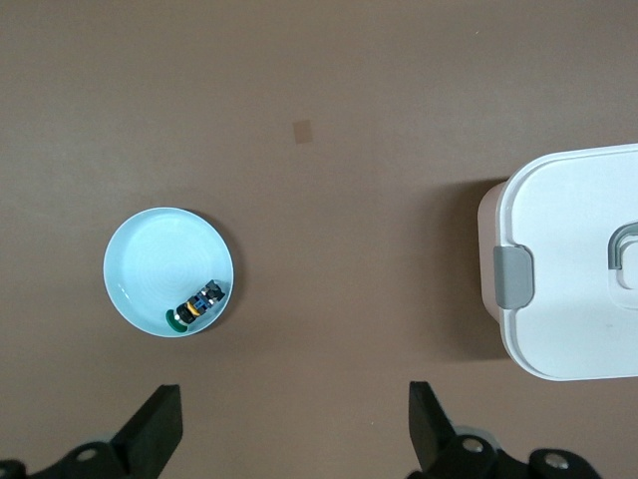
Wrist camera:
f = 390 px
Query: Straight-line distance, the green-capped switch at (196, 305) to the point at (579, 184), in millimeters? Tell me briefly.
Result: roughly 469 mm
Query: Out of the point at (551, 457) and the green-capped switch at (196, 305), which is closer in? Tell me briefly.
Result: That's the point at (551, 457).
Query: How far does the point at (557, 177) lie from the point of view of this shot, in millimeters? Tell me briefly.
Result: Approximately 376 mm.
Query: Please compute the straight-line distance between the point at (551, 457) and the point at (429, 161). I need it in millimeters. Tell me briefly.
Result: It comes to 471 mm.
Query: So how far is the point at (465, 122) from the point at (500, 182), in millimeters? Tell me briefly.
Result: That's roughly 95 mm.
